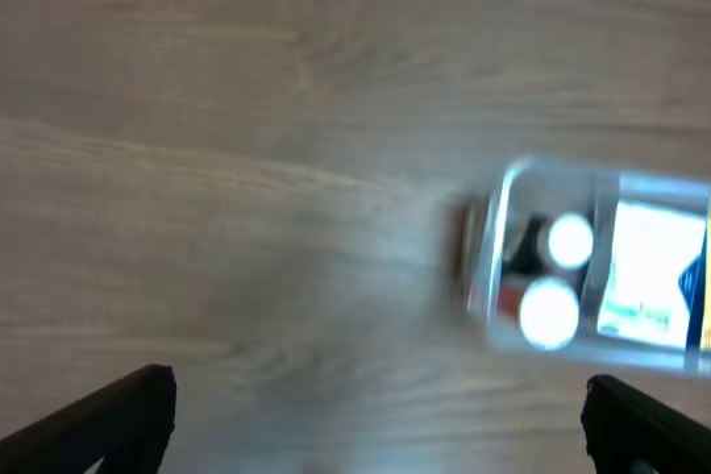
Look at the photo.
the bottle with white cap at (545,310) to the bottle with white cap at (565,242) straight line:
5.1 centimeters.
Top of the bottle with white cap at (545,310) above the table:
14.1 centimeters.
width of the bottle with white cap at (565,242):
3.4 centimeters.
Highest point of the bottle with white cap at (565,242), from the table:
12.0 centimeters.
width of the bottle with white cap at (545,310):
4.3 centimeters.
